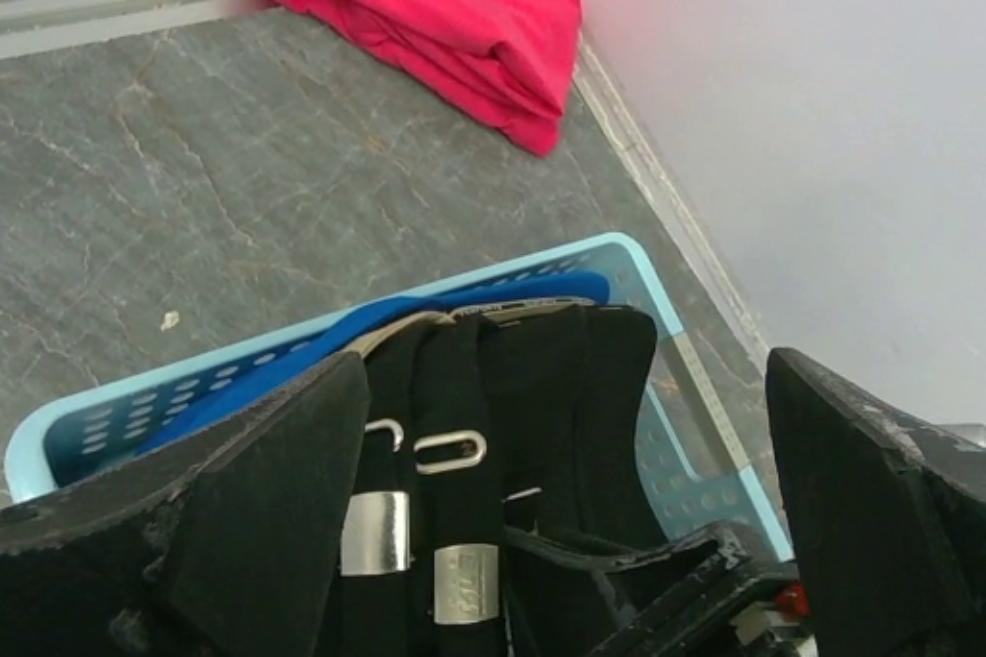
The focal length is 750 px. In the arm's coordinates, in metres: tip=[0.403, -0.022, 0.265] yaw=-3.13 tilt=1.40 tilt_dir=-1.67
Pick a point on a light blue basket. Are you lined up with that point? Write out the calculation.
Light blue basket: at (87, 429)
Where the gripper would land if it went straight down: (388, 460)
Error right in the image ≈ -0.071 m
Error up in the image ≈ 0.023 m
Image right, in the arm's axes = (cos(yaw), sin(yaw)) = (cos(-3.13), sin(-3.13)) = (-1.000, -0.012)
Image up, in the arm's axes = (-sin(yaw), cos(yaw)) = (0.012, -1.000)
Move = error right × image right + error up × image up = -0.071 × (-1.000, -0.012) + 0.023 × (0.012, -1.000) = (0.071, -0.022) m
Goal = tip + move = (0.403, -0.022) + (0.071, -0.022) = (0.474, -0.044) m
Length of the move = √(0.071² + (-0.022)²) = 0.074 m
Lined up (within 0.02 m)? 0.074 ≥ 0.02, so no
